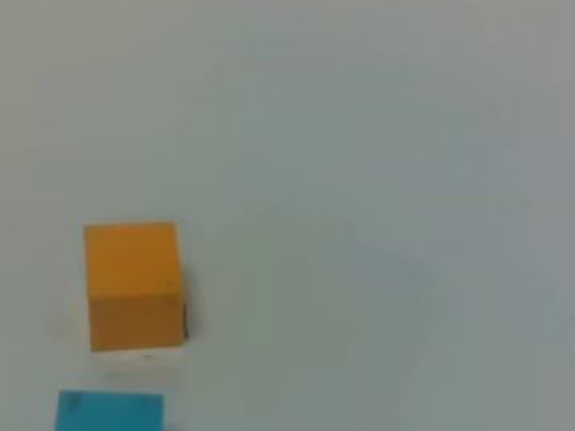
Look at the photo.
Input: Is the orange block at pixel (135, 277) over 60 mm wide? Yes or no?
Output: No
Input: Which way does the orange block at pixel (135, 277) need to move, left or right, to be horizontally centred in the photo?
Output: right
